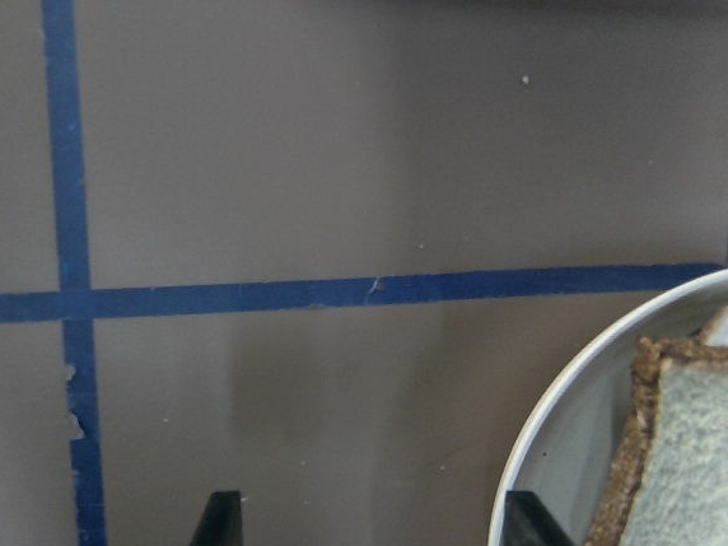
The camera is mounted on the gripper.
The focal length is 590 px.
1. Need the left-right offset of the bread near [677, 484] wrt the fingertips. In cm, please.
Right: 9.9cm
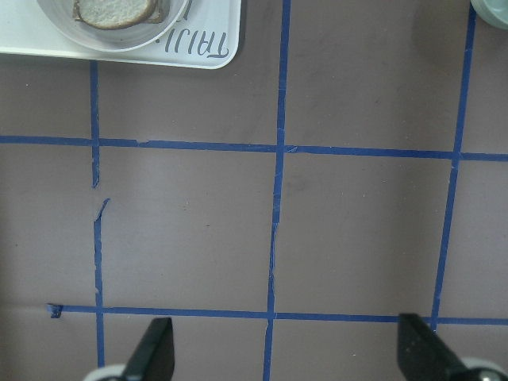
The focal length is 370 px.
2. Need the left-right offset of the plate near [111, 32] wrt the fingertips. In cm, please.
Left: 19.3cm
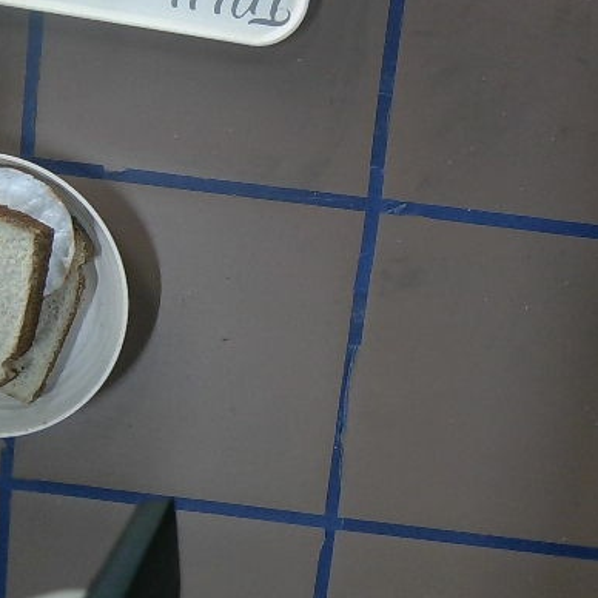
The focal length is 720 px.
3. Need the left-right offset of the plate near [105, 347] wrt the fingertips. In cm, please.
Left: 17.4cm
